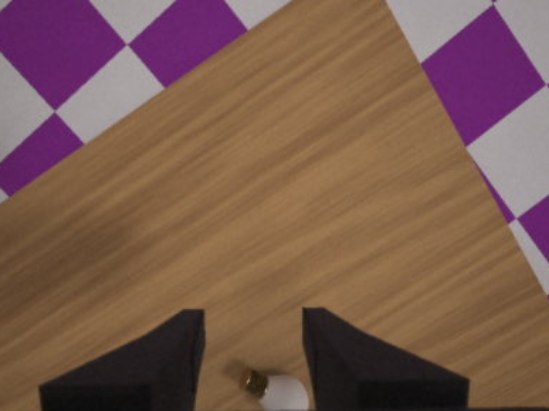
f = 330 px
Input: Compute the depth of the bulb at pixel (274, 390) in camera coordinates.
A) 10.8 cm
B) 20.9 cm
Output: B) 20.9 cm
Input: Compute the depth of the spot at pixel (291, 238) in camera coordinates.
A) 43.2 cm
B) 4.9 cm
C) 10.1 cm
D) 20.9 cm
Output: D) 20.9 cm
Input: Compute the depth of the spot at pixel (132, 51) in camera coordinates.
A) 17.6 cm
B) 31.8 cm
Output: A) 17.6 cm
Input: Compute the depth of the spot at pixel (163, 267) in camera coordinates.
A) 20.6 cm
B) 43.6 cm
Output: A) 20.6 cm
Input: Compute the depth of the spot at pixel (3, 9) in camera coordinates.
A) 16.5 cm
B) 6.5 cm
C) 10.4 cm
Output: A) 16.5 cm
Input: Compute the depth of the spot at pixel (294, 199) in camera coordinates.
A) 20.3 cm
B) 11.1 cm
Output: A) 20.3 cm
